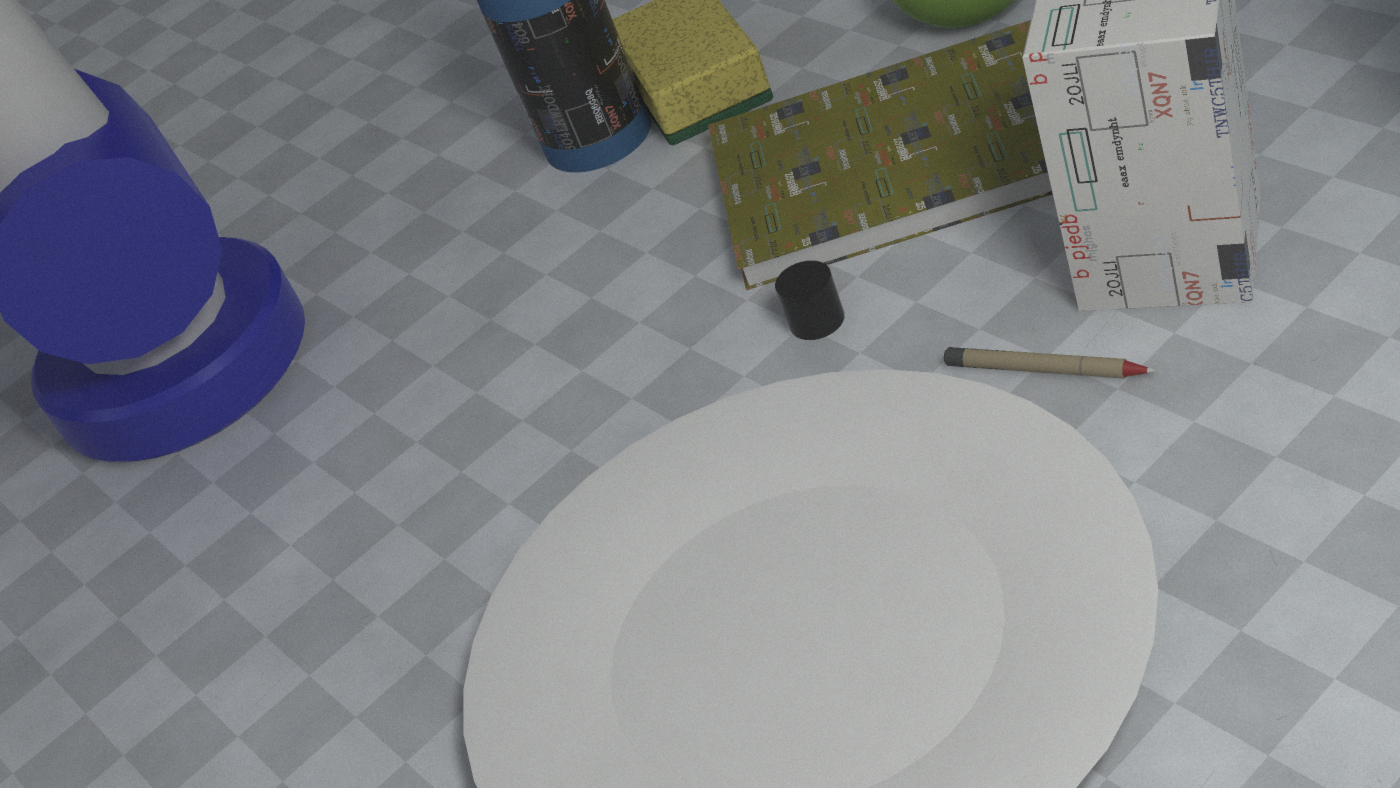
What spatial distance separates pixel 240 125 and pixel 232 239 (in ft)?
0.607

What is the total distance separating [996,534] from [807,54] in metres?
0.375

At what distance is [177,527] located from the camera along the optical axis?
850 millimetres

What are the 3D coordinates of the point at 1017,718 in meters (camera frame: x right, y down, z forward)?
(0.106, 0.109, 0.621)

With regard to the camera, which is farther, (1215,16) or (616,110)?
(616,110)

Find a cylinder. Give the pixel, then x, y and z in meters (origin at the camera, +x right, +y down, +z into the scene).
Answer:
(810, 300), at (0.047, -0.040, 0.795)

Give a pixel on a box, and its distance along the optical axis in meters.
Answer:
(1147, 148), 0.704 meters

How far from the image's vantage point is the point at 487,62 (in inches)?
42.40

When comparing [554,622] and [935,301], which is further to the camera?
[935,301]

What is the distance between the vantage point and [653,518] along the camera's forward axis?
2.446 feet

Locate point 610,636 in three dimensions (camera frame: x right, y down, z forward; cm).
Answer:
(-3.4, 9.3, 71.2)

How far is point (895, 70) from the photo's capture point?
0.918m

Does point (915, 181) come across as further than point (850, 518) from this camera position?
Yes

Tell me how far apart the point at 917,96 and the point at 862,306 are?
13.6cm

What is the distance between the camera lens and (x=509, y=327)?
884 millimetres

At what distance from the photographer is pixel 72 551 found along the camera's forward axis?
2.822 feet

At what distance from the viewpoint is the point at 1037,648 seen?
64.2 centimetres

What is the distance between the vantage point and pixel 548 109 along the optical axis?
938 millimetres

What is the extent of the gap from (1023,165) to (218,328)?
15.31 inches
